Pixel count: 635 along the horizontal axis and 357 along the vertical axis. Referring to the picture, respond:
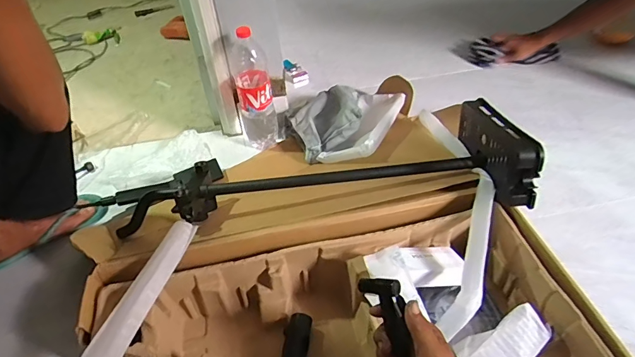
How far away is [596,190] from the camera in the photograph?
105.1cm

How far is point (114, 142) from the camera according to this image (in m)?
1.227

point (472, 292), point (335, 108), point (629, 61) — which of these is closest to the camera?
point (472, 292)

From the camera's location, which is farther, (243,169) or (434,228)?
(243,169)

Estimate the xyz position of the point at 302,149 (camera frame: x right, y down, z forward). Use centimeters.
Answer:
(-3.9, -7.6, 108.0)

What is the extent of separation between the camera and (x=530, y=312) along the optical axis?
639 mm

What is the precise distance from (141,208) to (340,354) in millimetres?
486

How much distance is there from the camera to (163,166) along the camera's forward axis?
3.455 ft

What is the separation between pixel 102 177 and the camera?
1049mm

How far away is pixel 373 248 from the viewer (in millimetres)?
743

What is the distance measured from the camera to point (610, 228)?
954 millimetres

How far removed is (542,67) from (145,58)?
149.8 centimetres

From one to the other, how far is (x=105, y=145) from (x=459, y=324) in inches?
42.27

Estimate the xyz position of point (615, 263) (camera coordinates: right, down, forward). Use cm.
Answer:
(63.0, 18.1, 87.9)

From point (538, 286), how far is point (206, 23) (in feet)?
2.760

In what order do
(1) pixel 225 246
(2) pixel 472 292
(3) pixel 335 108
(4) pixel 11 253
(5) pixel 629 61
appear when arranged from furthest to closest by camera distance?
(5) pixel 629 61, (3) pixel 335 108, (4) pixel 11 253, (1) pixel 225 246, (2) pixel 472 292

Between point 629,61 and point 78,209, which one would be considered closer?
point 78,209

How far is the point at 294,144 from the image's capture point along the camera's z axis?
3.623 feet

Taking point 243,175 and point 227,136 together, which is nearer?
point 243,175

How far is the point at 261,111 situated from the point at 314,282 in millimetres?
457

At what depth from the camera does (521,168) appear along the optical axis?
0.715 m

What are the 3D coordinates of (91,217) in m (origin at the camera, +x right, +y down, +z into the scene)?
(-0.515, 0.089, 0.948)

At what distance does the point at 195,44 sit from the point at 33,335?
27.17 inches
